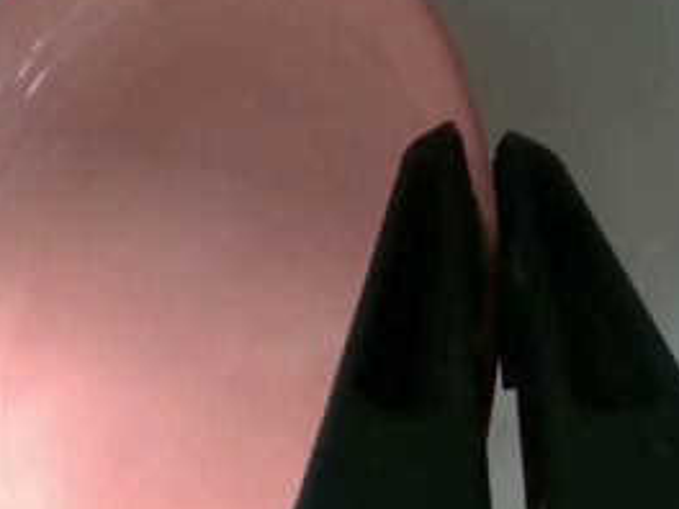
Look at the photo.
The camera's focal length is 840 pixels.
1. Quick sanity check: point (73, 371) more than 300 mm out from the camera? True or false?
False.
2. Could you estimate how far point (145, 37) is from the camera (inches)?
Around 6.8 in.
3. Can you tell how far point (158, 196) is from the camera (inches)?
Approximately 6.8 in.
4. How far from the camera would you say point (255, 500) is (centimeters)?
15.4 cm, roughly.
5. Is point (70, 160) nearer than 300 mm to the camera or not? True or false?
True.
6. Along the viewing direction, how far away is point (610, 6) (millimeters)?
209 mm.
